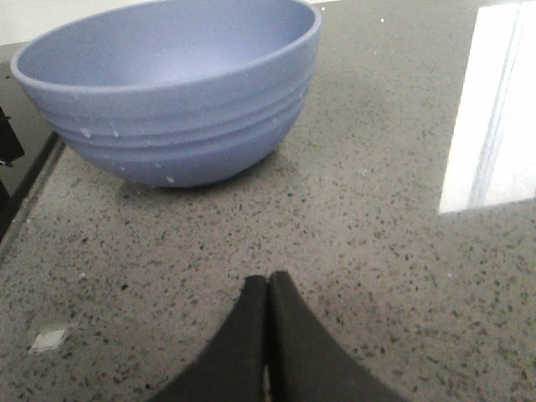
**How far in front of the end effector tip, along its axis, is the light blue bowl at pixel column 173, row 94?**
0.055 m in the pointing direction.

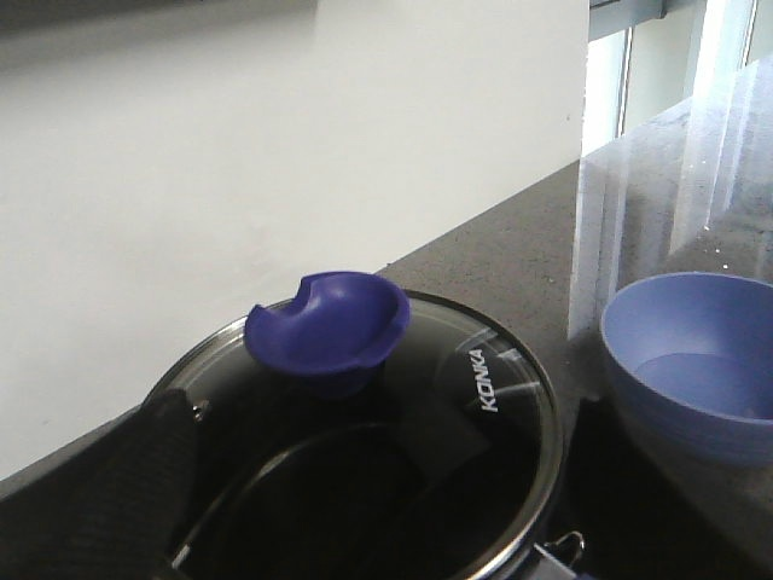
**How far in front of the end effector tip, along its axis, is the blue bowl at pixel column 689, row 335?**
0.302 m in the pointing direction.

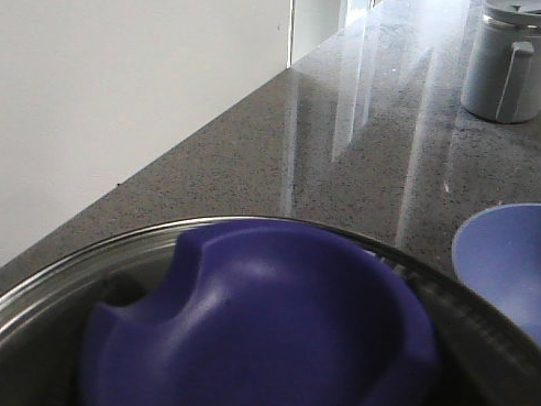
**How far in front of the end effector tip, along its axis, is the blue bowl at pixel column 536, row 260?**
0.238 m in the pointing direction.

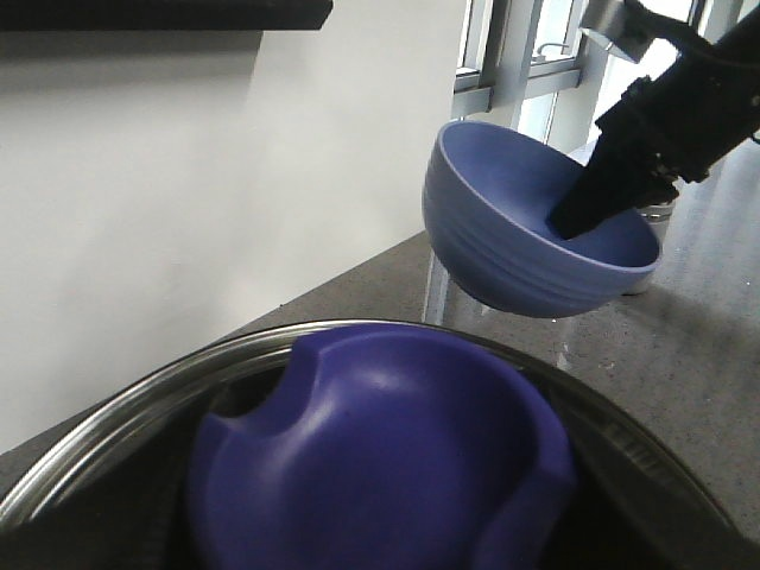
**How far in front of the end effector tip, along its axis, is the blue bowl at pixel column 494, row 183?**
0.294 m in the pointing direction.

